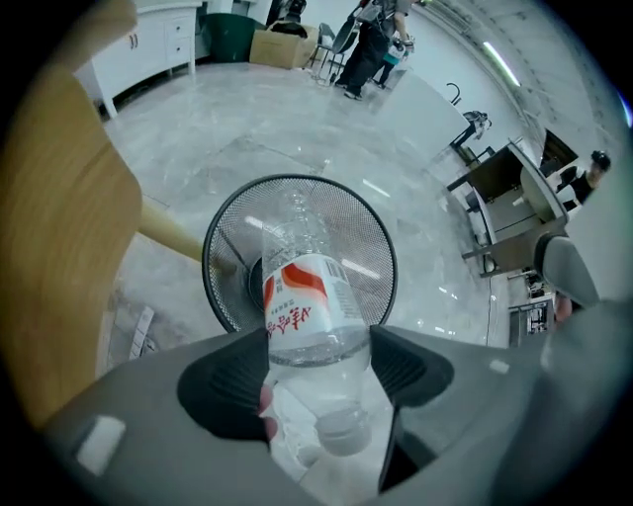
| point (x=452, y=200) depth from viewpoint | 1034 mm |
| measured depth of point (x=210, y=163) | 417 mm |
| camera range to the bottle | 75 mm |
